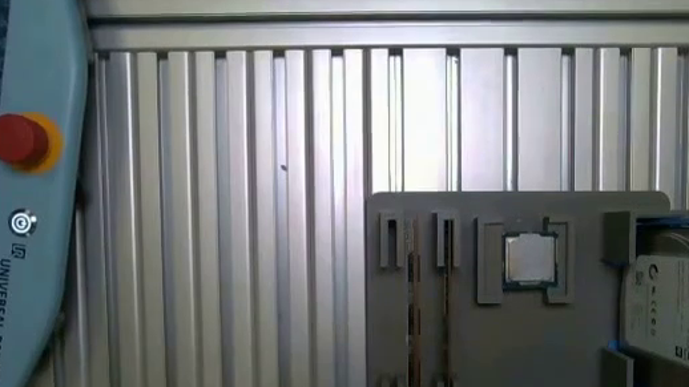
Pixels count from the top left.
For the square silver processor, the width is three centimetres.
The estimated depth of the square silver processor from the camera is thirty-four centimetres.
